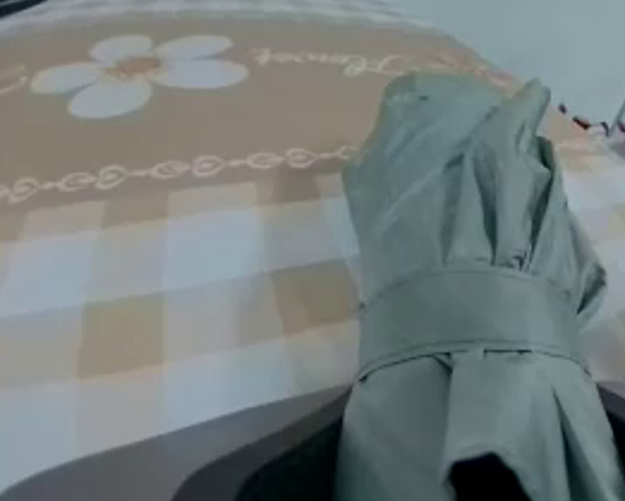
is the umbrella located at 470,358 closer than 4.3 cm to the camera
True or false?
false
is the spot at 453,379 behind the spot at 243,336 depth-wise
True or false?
false
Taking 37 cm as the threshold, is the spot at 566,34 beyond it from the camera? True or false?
true
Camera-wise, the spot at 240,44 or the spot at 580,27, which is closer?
the spot at 240,44
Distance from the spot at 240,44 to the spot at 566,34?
112.8 cm
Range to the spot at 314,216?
17.8 cm
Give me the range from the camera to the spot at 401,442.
7.7 cm
